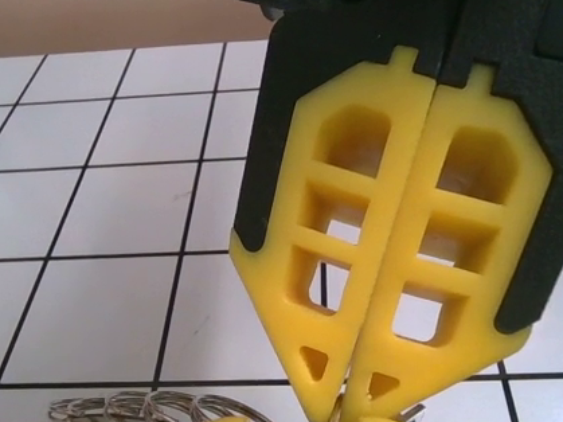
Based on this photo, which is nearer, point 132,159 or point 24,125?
point 132,159

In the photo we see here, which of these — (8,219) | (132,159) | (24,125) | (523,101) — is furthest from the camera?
(24,125)

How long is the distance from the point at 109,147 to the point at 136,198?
0.077 m

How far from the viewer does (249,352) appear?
0.316 m

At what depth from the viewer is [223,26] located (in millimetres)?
627

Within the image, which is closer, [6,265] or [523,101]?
[523,101]

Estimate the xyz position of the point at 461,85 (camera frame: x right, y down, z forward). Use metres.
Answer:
(0.026, -0.018, 0.079)

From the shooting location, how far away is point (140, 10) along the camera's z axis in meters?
0.620

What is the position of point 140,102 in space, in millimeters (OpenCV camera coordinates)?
(-134, -102, 516)

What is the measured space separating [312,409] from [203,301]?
10.30 inches

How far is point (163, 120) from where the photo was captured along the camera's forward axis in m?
0.493

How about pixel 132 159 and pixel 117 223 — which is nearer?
pixel 117 223

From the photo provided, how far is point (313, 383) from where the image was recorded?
0.300 feet

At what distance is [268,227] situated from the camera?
90 mm

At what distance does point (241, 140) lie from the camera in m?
0.461

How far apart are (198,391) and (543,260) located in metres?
0.258

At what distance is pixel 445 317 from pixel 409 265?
15mm

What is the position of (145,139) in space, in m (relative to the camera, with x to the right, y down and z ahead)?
(-0.119, -0.063, 0.476)

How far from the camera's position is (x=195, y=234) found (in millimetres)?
389

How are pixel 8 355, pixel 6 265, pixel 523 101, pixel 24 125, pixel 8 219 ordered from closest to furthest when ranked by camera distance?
pixel 523 101 < pixel 8 355 < pixel 6 265 < pixel 8 219 < pixel 24 125

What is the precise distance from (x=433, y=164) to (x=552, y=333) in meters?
0.272

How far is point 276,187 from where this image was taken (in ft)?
0.291
